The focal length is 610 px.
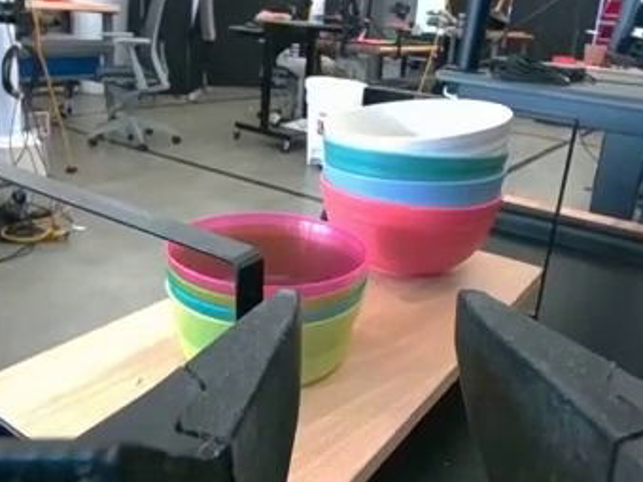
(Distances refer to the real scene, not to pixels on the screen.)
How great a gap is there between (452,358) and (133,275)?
2083 millimetres

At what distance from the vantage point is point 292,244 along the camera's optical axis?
15.73 inches

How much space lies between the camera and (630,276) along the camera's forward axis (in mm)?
662

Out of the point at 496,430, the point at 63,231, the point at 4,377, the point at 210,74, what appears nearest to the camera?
the point at 496,430

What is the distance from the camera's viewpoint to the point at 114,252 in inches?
99.33

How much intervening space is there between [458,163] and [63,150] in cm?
375.7

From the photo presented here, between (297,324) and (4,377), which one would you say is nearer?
(297,324)

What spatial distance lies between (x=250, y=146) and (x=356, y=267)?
4.03m

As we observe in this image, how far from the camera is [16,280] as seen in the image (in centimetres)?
221.0

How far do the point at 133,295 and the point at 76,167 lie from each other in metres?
1.66

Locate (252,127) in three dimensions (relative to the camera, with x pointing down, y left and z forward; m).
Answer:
(-0.849, 0.514, 4.541)

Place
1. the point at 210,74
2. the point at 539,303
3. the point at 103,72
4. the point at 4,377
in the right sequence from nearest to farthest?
the point at 4,377 < the point at 539,303 < the point at 103,72 < the point at 210,74

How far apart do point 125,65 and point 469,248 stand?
3794 millimetres

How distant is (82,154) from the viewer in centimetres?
378.6

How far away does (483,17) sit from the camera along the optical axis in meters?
1.18

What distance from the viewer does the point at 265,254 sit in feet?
1.30

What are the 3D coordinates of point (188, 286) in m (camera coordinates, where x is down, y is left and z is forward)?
(0.024, 0.070, 0.326)

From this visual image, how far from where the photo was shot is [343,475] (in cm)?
29.5

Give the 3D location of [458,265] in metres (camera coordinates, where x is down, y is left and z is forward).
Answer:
(0.020, -0.113, 0.505)

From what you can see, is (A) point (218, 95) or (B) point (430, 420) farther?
(A) point (218, 95)

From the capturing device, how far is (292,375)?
0.300ft

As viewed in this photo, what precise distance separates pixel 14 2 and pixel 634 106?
2.63 m

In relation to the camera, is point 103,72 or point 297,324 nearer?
point 297,324
